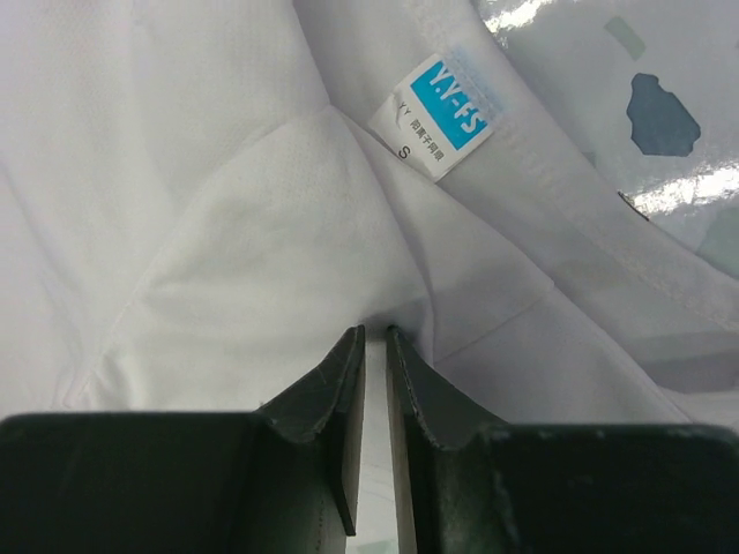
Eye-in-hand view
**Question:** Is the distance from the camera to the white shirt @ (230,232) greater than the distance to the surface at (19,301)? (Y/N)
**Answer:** N

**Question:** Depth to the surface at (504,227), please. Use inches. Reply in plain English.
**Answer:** The photo places the surface at (504,227) at a depth of 5.1 inches.

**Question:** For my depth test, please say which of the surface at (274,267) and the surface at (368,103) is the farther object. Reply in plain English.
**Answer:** Seen from the camera, of the surface at (274,267) and the surface at (368,103) the further one is the surface at (274,267).

